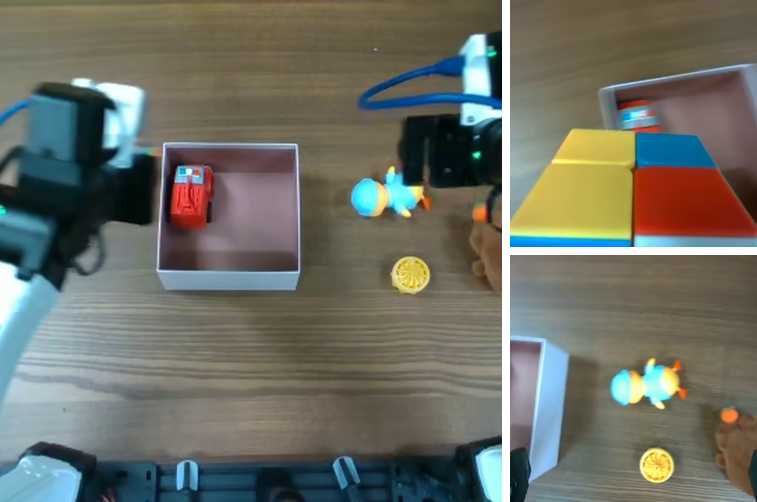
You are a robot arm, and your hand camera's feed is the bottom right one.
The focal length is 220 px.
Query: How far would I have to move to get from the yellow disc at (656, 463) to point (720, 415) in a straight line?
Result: 13 cm
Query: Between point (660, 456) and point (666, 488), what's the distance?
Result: 6 cm
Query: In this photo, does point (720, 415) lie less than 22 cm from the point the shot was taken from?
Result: No
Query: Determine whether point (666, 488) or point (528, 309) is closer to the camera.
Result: Point (666, 488)
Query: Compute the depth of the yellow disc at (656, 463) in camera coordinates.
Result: 34 cm
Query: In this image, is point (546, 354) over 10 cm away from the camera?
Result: Yes
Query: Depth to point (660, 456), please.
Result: 34 cm
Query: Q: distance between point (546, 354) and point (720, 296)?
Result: 31 cm
